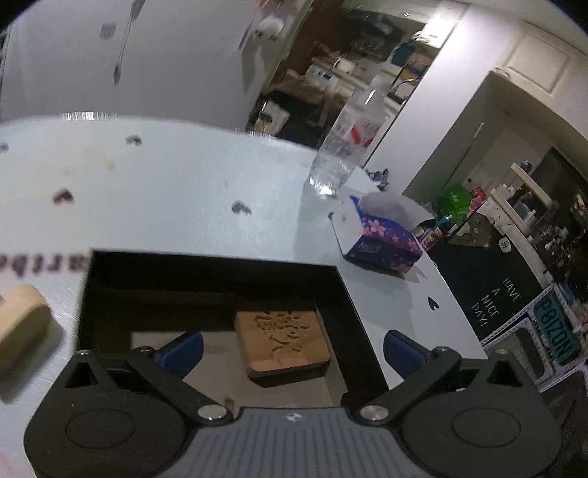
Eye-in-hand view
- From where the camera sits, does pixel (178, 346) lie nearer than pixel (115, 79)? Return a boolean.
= True
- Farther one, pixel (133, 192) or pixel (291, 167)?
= pixel (291, 167)
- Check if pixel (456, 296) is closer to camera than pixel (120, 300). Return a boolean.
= False
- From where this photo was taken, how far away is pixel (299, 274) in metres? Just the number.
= 0.223
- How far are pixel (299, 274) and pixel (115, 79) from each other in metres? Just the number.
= 1.018
